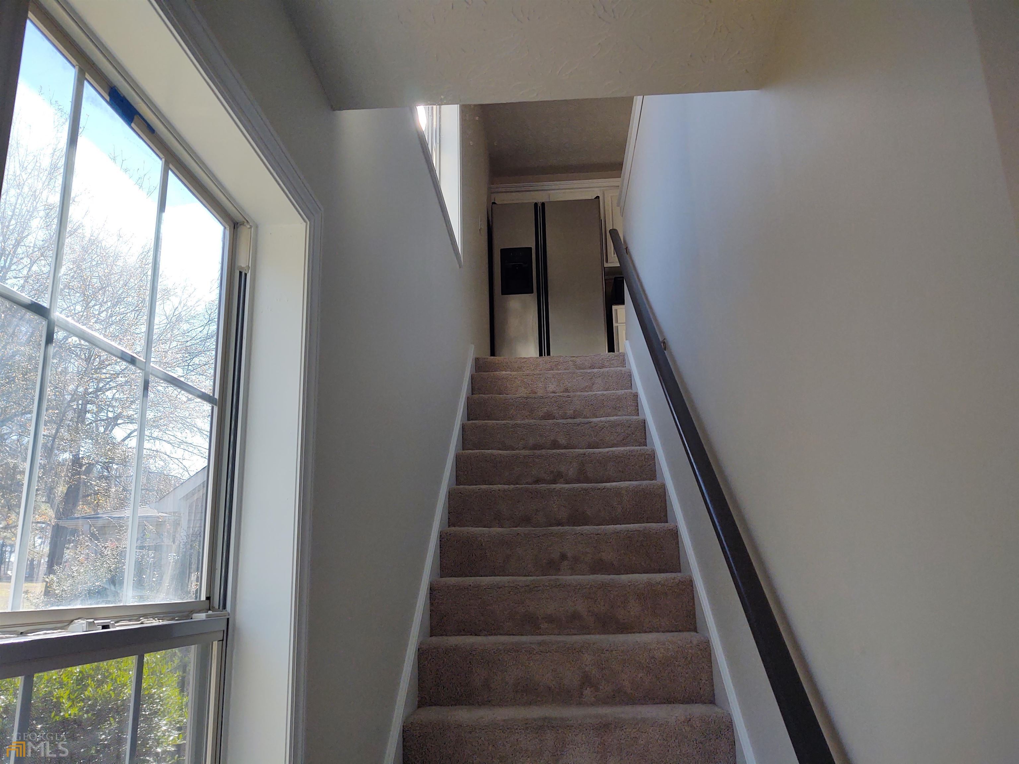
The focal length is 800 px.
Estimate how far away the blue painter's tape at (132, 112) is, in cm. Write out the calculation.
Edges: (110, 87), (154, 134)
Actual size ≈ 9.6 cm
Apparent size = √((154 - 110)² + (134 - 87)²) = 64 px
Distance = focal length · actual size / apparent size = 800 · 9.6 / 64 = 120.0 cm
